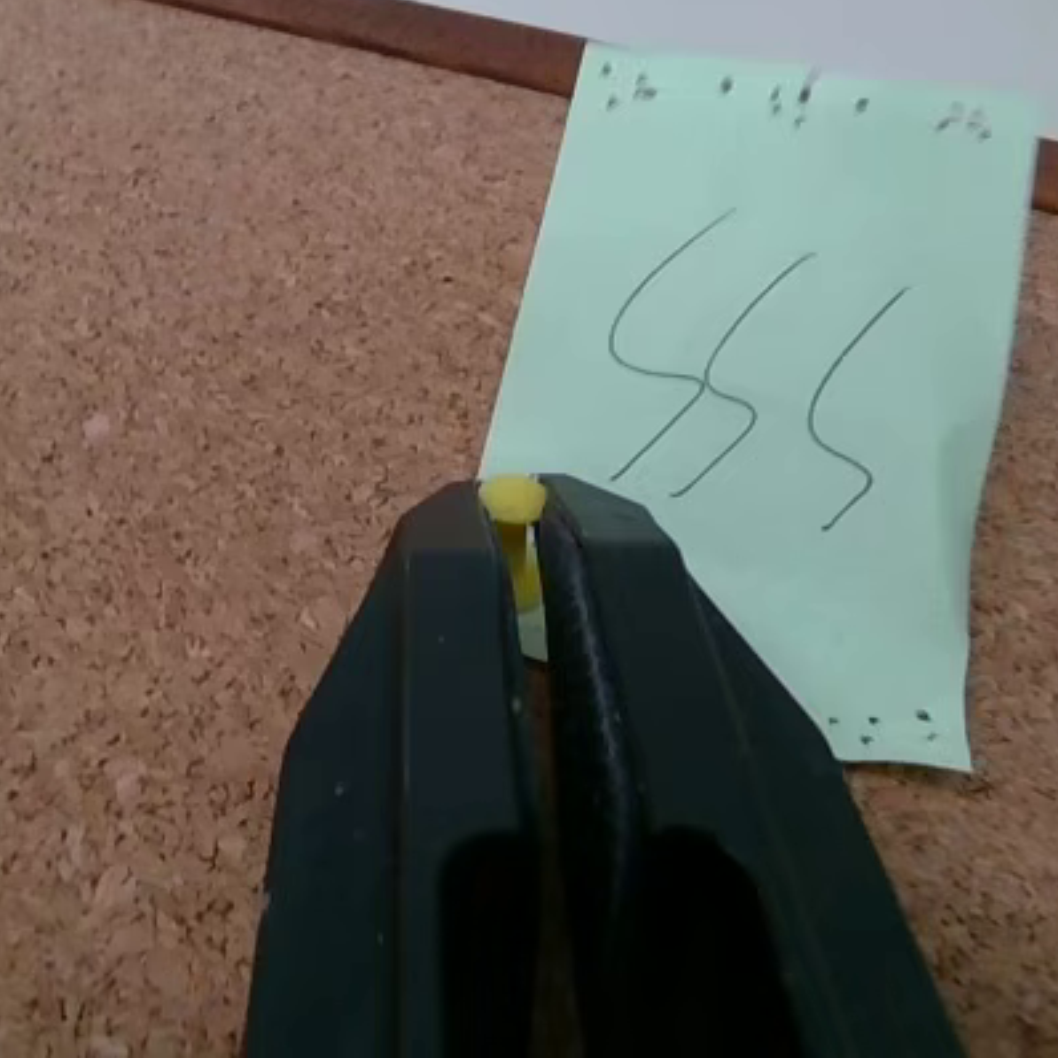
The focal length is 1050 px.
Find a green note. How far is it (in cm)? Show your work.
Pixel: (764, 341)
Edge pixels: (503, 378), (992, 431)
Size in the image = sqrt((992 - 503)^2 + (431 - 378)^2) = 492 px
Real size: about 5.2 cm
Distance from the camera = focal length * real size / size in the image = 1050 * 5.2 / 492 = 11.1 cm
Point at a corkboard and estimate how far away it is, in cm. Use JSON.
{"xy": [35, 328], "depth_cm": 13.2}
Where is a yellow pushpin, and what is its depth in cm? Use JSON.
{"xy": [514, 498], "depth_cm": 9.6}
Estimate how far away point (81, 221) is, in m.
0.148
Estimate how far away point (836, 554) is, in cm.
10.8
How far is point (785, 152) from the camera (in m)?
0.117
